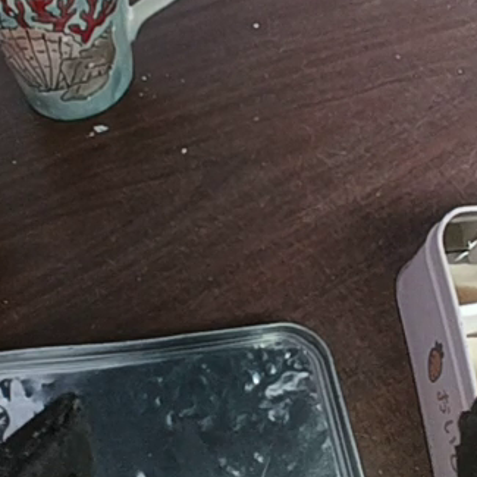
[request] Would the white divided box at x=430, y=311 get closer to the centre if the camera's view shifted left?
[reply] no
[request] After a quarter turn to the right, which edge would the white divided box at x=430, y=311 be closer to, the top or bottom?
[reply] bottom
